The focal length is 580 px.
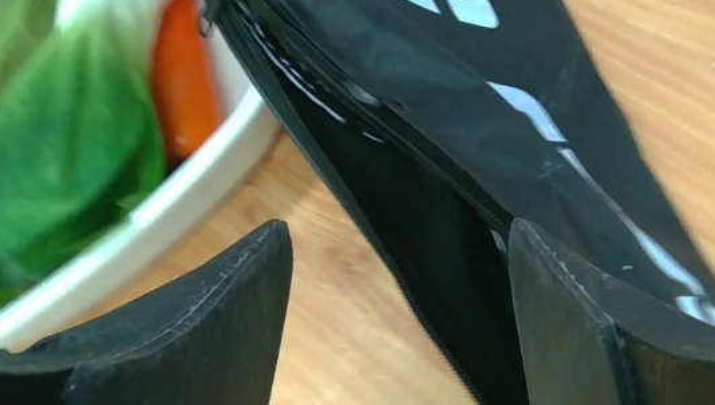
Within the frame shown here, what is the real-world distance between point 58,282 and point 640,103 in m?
0.325

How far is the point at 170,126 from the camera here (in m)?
0.334

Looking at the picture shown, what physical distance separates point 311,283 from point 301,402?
0.064 metres

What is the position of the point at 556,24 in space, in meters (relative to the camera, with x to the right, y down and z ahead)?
(0.122, -0.108, 0.336)

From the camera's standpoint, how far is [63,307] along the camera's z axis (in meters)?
0.311

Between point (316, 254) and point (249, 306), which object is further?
point (316, 254)

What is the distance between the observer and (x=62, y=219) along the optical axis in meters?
0.272

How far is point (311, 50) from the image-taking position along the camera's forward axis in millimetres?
218

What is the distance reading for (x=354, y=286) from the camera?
0.332 metres

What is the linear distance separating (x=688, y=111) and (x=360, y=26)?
0.215m

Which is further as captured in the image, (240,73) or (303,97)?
(240,73)

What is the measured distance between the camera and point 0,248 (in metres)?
0.265

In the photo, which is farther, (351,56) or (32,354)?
(351,56)

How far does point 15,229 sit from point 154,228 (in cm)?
5.9

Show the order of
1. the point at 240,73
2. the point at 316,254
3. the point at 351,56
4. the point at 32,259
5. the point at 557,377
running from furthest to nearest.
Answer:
the point at 240,73, the point at 316,254, the point at 32,259, the point at 351,56, the point at 557,377

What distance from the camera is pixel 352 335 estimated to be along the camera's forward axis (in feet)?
1.062

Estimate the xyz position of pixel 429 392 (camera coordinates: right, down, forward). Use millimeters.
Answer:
(38, 99, 306)

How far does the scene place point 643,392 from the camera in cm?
6.3

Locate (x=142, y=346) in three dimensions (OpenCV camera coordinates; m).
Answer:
(-0.027, 0.018, 0.077)

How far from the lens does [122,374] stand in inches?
2.56

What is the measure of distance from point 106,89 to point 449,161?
7.60 inches

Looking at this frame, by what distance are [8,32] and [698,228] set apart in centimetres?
43.4

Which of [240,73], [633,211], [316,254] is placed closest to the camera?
[633,211]
